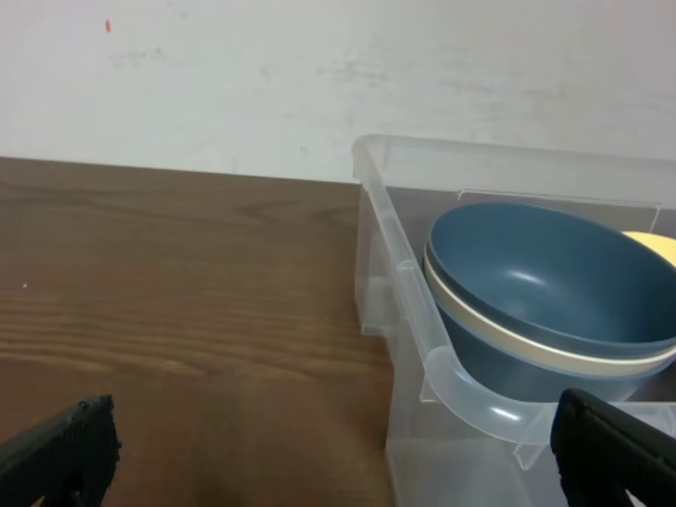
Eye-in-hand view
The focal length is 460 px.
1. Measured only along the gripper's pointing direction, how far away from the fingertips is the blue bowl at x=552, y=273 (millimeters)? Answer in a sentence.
The remaining forward travel before the fingers are even with the blue bowl at x=552, y=273 is 242 mm.
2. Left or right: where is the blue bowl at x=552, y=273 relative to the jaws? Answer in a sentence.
The blue bowl at x=552, y=273 is positioned to the gripper's right.
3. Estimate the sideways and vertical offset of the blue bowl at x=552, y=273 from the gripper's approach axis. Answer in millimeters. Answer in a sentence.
In the gripper's frame, pointing the fingers straight at the blue bowl at x=552, y=273 calls for a shift of 177 mm to the right and 98 mm down.
